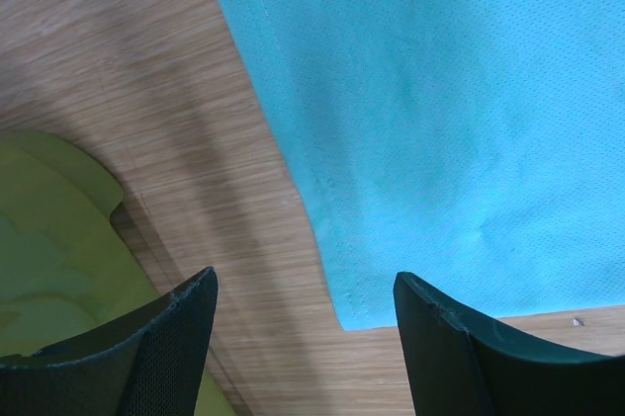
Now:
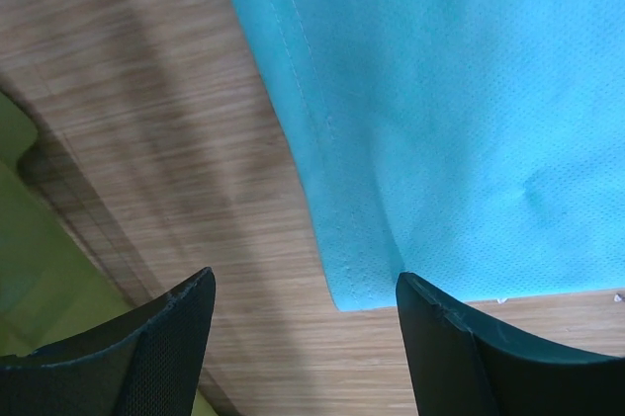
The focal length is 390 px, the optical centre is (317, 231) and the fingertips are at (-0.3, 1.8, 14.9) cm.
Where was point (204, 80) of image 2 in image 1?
[242, 157]
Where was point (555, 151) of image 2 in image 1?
[499, 204]
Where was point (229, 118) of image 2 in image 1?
[260, 182]
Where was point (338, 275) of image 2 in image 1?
[341, 300]
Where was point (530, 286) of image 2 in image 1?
[495, 309]
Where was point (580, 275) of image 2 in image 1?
[533, 300]
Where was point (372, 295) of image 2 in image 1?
[369, 316]
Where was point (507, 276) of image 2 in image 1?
[476, 301]
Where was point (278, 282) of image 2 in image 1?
[297, 308]
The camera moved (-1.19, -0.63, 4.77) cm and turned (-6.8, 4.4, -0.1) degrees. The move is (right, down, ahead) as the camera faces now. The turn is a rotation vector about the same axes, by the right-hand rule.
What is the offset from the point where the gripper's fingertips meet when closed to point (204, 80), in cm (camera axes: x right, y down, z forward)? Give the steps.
Match in image 1: (242, 157)
Lens distortion: small
Without the rotation = (242, 157) rotated by (6.8, -4.4, 0.1) degrees = (208, 106)
Parallax in y = 106 - 80 = 26 px
Pixels from centre = 106 - 231 = -125 px
Depth = (focal length * move down - pixels from centre * move ahead) / parallax = (390 * (-0.63) - (-125) * 4.77) / 26 = (-245.7 - (-596.25)) / 26 = 350.55 / 26 = 13.5 cm
Right of the camera = (x - centre x) * depth / focal length = (204 - 317) * 13.5 / 390 = -3.9 cm
Down from the camera = (y - centre y) * depth / focal length = (80 - 231) * 13.5 / 390 = -5.2 cm
Offset = (right, down, depth) - fingertips = (-3.9, -5.2, 13.5) - (-0.3, 1.8, 14.9) = (-3.6, -7.0, -1.4) cm
Would the fingertips close on that exact spot? no
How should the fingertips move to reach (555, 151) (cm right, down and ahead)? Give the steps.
Match in image 1: (499, 204)
Lens distortion: small
Without the rotation = (499, 204) rotated by (6.8, -4.4, 0.1) degrees = (466, 159)
Parallax in x = 466 - 555 = -89 px
Pixels from centre = 466 - 317 = 149 px
Depth = (focal length * move right - pixels from centre * move ahead) / parallax = (390 * (-1.19) - 149 * 4.77) / (-89) = (-464.1 - 710.73) / (-89) = -1174.83 / (-89) = 13.2 cm
Right of the camera = (x - centre x) * depth / focal length = (555 - 317) * 13.2 / 390 = 8.1 cm
Down from the camera = (y - centre y) * depth / focal length = (151 - 231) * 13.2 / 390 = -2.7 cm
Offset = (right, down, depth) - fingertips = (8.1, -2.7, 13.2) - (-0.3, 1.8, 14.9) = (8.4, -4.5, -1.7) cm
Would the fingertips close on that exact spot? no
